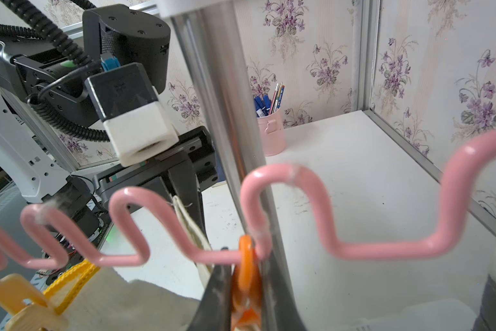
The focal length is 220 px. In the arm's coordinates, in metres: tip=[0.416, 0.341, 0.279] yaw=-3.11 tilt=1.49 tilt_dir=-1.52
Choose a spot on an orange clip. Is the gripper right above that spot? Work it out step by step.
Orange clip: at (246, 266)
Going straight down, the gripper lands at: (245, 260)
Error right in the picture ≈ 0.004 m
Error up in the picture ≈ -0.012 m
Picture right, in the arm's axes = (cos(yaw), sin(yaw)) = (cos(-3.11), sin(-3.11)) = (-1.000, -0.032)
Picture up, in the arm's axes = (-sin(yaw), cos(yaw)) = (0.032, -1.000)
Move = error right × picture right + error up × picture up = 0.004 × (-1.000, -0.032) + (-0.012) × (0.032, -1.000) = (-0.004, 0.012) m
Goal = tip + move = (0.416, 0.341) + (-0.004, 0.012) = (0.412, 0.353) m
Distance to move = √((-0.004)² + 0.012²) = 0.013 m
Lined up (within 0.02 m)? 0.013 < 0.02, so yes
